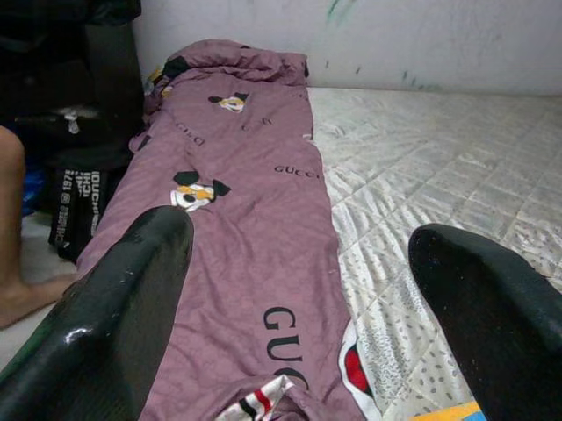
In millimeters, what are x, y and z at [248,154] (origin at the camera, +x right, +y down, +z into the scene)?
(-79, -128, 831)

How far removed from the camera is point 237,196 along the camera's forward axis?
0.704 meters

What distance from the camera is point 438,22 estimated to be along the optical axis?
4.124 ft

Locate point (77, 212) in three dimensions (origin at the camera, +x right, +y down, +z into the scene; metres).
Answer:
(-0.577, 0.008, 1.002)

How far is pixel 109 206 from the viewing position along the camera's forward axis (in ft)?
2.289

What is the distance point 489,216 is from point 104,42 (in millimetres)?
1035

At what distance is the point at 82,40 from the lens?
0.867 metres

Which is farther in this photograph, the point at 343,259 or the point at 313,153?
the point at 313,153

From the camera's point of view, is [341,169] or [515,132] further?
[515,132]

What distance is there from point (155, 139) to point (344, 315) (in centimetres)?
63.7

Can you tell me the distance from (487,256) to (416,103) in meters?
1.325

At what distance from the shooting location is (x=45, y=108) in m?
0.955

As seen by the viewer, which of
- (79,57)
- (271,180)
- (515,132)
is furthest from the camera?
(515,132)

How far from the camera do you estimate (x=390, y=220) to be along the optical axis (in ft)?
2.302

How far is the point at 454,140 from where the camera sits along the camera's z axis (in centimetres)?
102.5

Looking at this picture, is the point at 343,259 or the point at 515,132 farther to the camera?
the point at 515,132

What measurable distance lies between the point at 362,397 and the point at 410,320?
15.5 centimetres

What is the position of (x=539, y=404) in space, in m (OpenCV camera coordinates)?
(0.042, 0.032, 0.058)

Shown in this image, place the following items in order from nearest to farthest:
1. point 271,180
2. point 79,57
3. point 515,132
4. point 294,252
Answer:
point 294,252 → point 271,180 → point 79,57 → point 515,132

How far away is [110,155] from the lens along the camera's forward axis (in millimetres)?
1015

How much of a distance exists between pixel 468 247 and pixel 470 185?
2.795 feet

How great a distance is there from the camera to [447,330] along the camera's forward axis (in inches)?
3.26

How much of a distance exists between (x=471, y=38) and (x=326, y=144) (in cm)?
80.6
